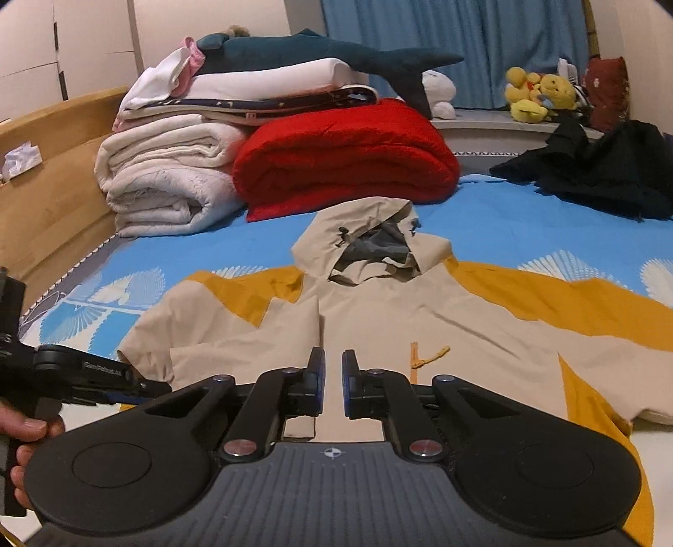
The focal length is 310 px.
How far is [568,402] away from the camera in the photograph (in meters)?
0.237

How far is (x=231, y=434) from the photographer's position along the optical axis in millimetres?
61

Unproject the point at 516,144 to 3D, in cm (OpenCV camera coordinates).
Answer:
(71.4, -53.9, 99.3)

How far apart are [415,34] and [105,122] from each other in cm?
164.4

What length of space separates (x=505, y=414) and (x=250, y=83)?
0.934 m

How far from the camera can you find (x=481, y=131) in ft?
3.347

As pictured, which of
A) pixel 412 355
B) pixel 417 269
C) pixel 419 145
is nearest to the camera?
pixel 412 355

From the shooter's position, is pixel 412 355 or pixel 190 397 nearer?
pixel 190 397

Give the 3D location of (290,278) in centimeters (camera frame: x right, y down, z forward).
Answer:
(-7.3, -0.8, 52.7)

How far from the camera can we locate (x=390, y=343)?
36.6 centimetres

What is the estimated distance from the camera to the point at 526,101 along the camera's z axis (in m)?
0.936

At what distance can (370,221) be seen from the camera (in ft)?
1.983

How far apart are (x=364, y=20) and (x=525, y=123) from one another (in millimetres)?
1125

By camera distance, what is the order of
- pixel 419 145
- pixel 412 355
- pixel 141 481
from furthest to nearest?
pixel 419 145
pixel 412 355
pixel 141 481

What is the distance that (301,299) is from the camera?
0.459 metres

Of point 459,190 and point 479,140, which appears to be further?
point 479,140

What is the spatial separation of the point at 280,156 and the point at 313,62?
0.947 ft

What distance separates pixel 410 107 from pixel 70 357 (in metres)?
0.909

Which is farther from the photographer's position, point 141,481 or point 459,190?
point 459,190

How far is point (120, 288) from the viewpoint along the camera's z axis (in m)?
0.650

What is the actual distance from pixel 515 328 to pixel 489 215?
376 mm

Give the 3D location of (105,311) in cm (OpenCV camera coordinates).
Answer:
(-51.5, 6.4, 57.5)

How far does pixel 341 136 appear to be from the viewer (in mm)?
655
